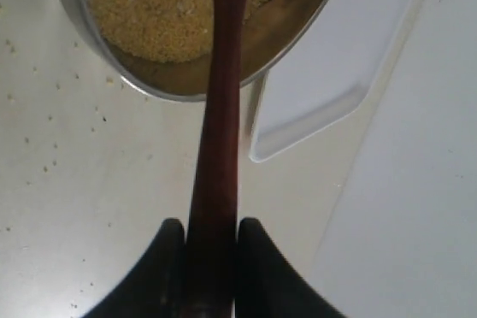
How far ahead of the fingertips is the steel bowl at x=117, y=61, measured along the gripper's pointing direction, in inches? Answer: 1.4 inches
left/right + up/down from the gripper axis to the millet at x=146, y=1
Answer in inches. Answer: 0.9 inches left; 2.5 inches up
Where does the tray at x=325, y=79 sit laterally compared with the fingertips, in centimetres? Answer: 11.0 centimetres right
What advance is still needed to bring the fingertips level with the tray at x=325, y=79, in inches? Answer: 11.4 inches
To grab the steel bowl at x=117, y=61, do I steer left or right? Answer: left
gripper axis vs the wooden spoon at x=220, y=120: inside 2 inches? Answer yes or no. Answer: yes
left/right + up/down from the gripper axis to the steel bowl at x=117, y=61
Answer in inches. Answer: 1.2 inches left; 1.9 inches up
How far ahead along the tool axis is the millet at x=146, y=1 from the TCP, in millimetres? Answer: 65 millimetres
